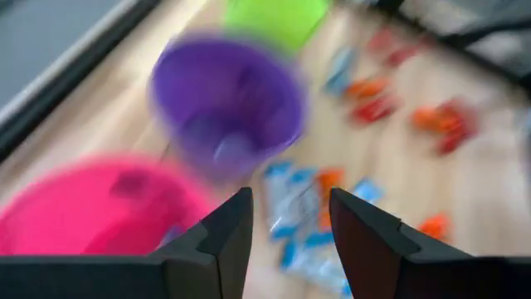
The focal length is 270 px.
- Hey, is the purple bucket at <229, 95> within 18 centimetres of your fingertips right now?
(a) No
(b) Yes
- (a) No
